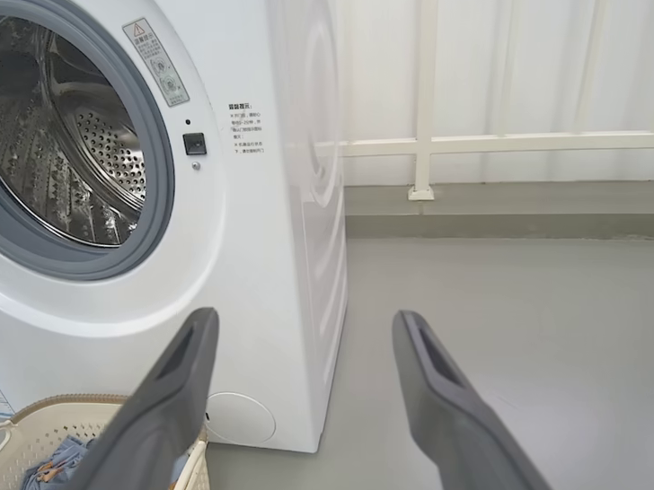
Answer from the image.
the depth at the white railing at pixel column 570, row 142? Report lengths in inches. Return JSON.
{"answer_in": 45.4}
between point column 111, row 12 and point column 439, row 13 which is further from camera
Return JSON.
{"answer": "point column 439, row 13"}
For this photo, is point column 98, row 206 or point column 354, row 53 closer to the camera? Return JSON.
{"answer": "point column 98, row 206"}
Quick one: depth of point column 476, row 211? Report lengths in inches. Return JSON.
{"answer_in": 46.1}
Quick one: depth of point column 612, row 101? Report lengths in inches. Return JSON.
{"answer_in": 45.0}
